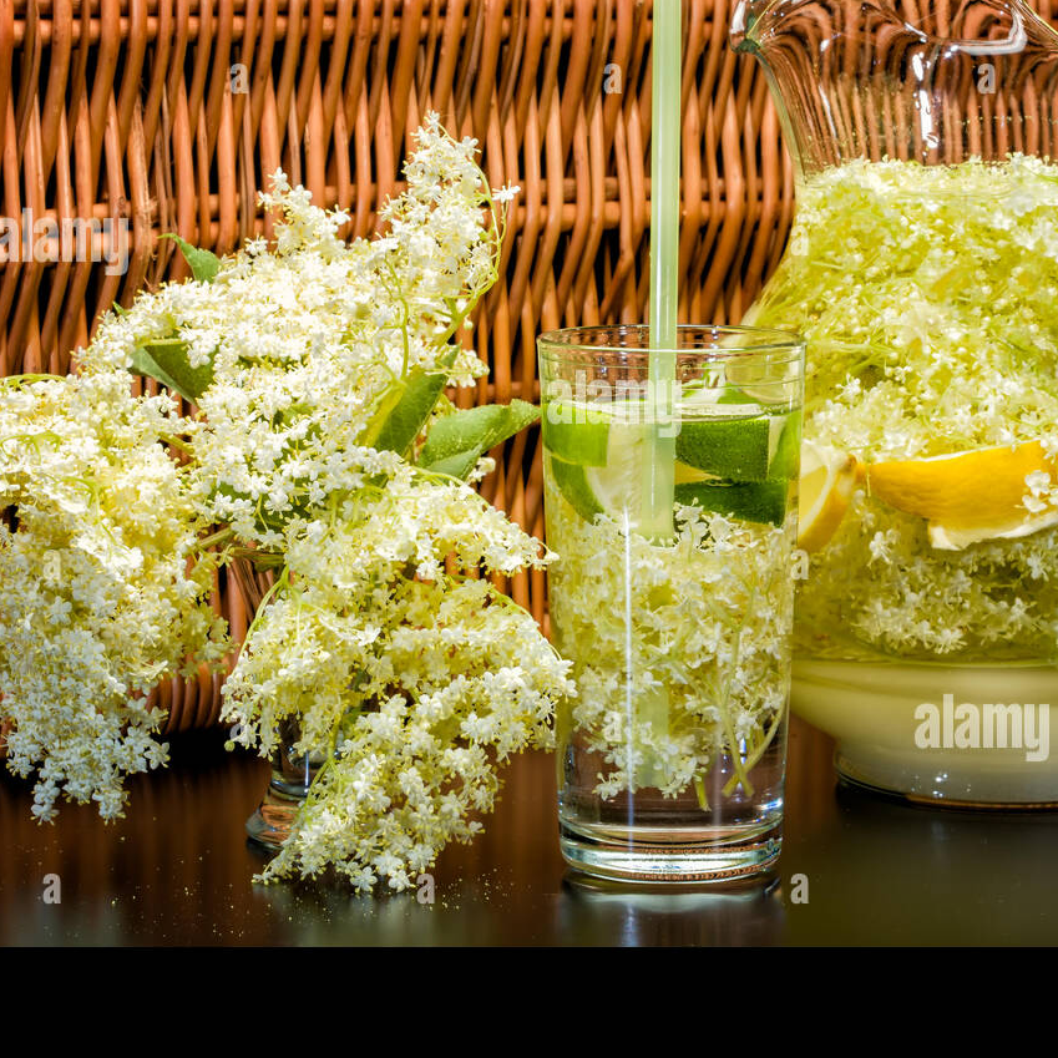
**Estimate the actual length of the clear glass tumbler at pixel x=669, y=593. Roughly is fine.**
roughly 140 mm

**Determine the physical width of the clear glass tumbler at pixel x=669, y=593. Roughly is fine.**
roughly 62 mm

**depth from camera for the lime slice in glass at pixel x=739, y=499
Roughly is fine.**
roughly 717 mm

